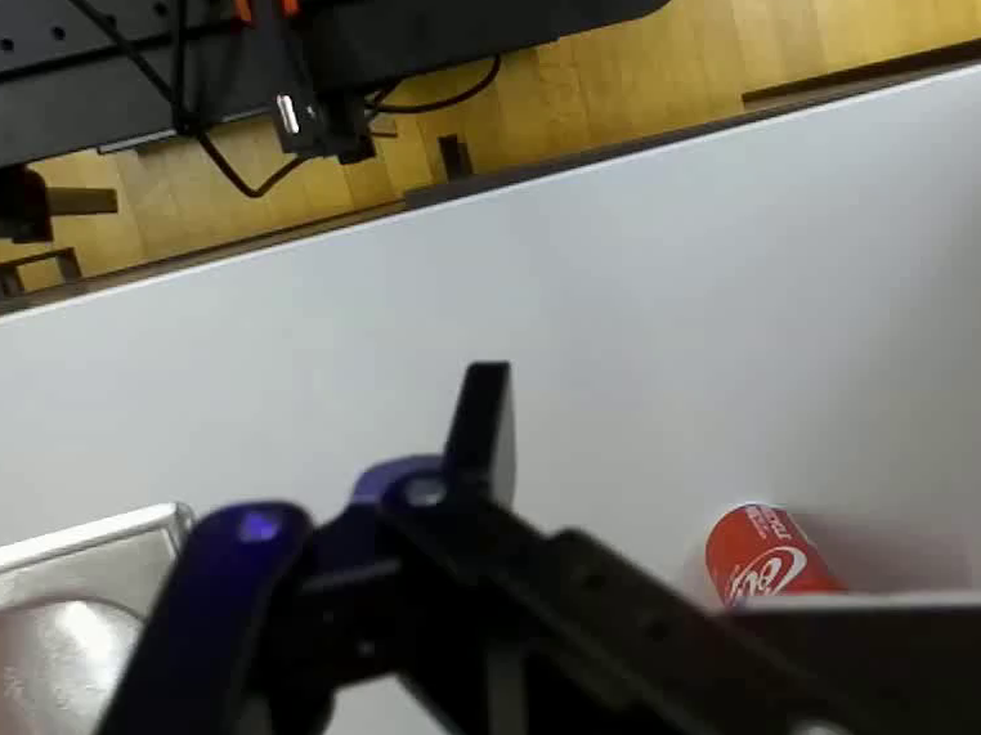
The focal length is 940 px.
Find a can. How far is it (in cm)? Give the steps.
Location: (766, 563)
Edges: (705, 558), (813, 545)
Apparent span = sqrt((813 - 705)^2 + (558 - 545)^2) = 109 px
True span ≈ 5.4 cm
Distance from the camera = focal length * true span / apparent span = 940 * 5.4 / 109 = 46.6 cm
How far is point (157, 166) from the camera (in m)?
1.34
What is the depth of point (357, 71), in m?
0.51
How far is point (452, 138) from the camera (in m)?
1.39
